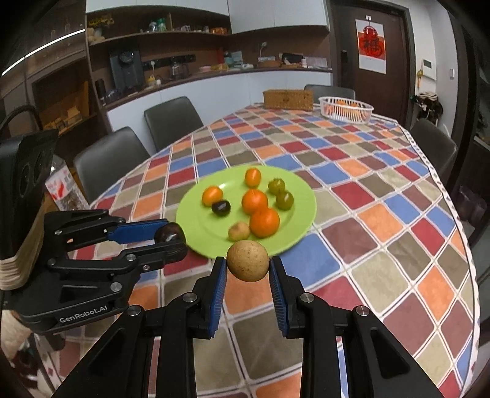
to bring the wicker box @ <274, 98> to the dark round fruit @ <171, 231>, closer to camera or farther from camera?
closer

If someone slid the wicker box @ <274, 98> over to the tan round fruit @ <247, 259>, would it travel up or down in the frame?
down

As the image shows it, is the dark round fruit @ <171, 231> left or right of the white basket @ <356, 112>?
left

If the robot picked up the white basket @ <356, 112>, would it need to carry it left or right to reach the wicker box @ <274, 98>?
left

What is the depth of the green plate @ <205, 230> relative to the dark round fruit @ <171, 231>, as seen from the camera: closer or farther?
farther

